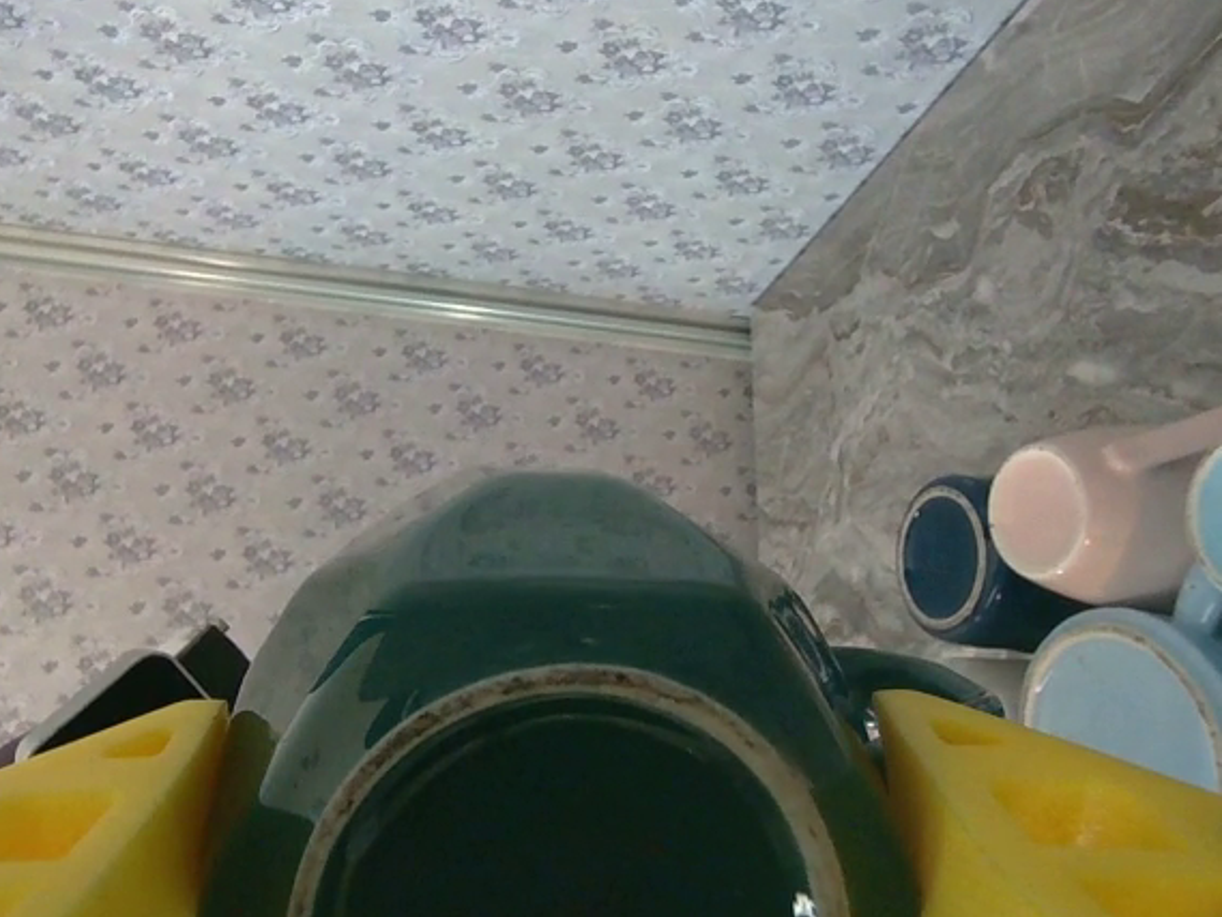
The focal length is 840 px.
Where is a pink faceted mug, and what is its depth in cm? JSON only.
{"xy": [1085, 503], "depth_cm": 30.7}
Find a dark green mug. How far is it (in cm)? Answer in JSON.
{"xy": [580, 726], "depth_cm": 7.0}
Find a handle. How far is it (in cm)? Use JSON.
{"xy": [1171, 443], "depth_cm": 30.6}
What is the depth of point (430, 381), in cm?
90.6
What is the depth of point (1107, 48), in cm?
45.3
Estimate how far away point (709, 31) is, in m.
0.568
